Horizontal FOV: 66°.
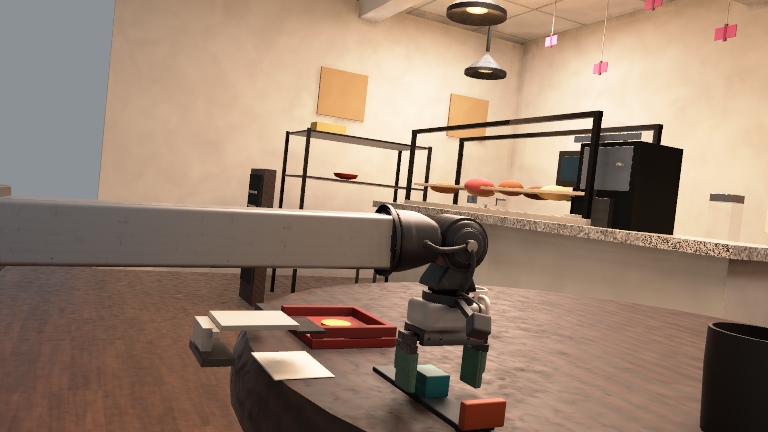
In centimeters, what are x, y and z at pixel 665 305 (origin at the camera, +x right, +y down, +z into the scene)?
(139.4, 44.3, 293.5)

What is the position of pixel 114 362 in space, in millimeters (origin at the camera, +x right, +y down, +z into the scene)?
(-1432, 778, 3150)

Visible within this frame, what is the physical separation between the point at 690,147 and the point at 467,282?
5.870 m

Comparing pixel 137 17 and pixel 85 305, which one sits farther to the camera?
pixel 137 17

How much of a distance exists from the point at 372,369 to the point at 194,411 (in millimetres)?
1988

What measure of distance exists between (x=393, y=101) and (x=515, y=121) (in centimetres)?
342.7

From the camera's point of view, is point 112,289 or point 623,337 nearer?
point 623,337

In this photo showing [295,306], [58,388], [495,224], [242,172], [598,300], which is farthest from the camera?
[242,172]

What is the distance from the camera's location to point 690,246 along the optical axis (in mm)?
2656

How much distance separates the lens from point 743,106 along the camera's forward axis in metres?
5.370

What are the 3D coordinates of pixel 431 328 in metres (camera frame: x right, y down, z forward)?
(0.061, 0.143, 0.756)

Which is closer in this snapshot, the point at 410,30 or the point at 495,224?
the point at 495,224

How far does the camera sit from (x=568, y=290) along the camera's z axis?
11.536 ft

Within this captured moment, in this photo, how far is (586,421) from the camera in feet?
2.567

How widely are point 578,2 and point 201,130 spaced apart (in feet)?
14.126

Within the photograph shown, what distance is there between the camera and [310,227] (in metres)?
0.682

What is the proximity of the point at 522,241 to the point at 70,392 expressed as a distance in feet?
8.892

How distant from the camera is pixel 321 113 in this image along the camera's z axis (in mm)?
6892

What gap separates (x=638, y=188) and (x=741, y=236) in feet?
8.918

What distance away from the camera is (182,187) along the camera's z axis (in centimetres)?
628.6

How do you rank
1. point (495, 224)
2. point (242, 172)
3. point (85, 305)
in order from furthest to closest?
point (242, 172)
point (85, 305)
point (495, 224)

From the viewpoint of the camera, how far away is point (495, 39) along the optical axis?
795.4cm

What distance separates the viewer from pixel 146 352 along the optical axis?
3383mm
